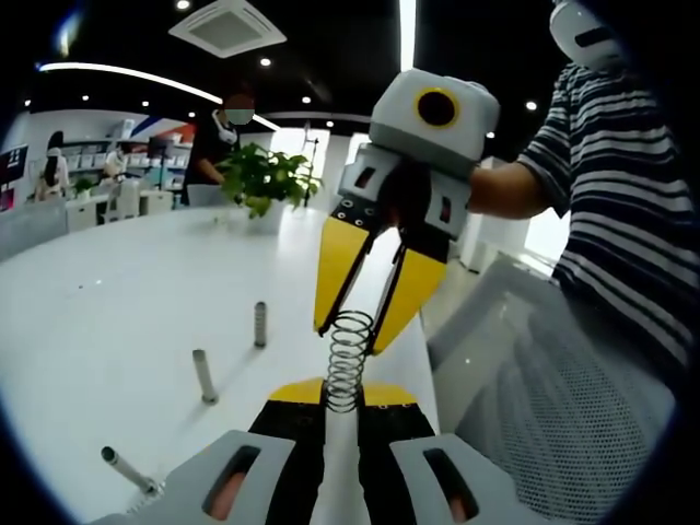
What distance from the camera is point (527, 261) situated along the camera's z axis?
3203 millimetres

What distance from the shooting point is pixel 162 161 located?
254.4cm

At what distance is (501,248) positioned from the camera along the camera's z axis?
3693 millimetres

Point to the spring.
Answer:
(349, 361)

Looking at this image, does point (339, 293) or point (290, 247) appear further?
point (290, 247)

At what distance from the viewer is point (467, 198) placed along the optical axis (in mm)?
129

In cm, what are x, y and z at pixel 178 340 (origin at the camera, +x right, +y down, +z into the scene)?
(-19.9, 8.3, 21.4)

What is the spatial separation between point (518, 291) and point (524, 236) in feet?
14.175

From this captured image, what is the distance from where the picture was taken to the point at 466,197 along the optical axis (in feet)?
0.424

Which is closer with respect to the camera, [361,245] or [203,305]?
[361,245]

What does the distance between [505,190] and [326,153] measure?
5.066m

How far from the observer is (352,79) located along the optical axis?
9.203ft

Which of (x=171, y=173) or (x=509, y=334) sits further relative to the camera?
(x=171, y=173)

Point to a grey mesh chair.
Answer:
(525, 371)

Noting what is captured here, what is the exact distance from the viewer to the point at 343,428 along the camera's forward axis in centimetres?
16.9

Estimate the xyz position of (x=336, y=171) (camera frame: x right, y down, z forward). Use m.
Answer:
(-0.214, -2.163, 4.683)

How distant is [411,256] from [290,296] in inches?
12.55

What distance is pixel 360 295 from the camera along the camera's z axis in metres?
0.439

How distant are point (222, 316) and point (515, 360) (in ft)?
1.264
